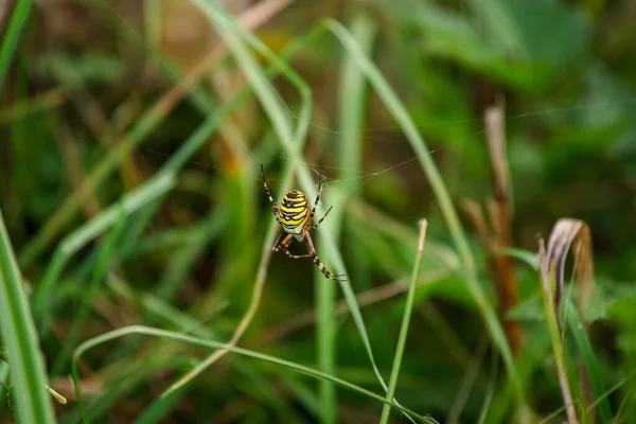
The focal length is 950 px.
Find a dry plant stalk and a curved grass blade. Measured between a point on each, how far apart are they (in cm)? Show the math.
Dry plant stalk: pixel (498, 223), depth ≈ 28.4 cm
Curved grass blade: pixel (439, 194), depth ≈ 27.9 cm
Gap in the image plane ≈ 2.0 cm
Depth gap = 28.4 - 27.9 = 0.5 cm
Distance = √(gap in the image plane² + depth gap²) = √(2.0² + 0.5²) = 2.1 cm
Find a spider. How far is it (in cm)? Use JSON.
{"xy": [299, 224], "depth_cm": 26.1}
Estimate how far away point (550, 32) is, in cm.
36.0
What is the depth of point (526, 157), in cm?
35.7
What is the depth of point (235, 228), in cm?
35.0
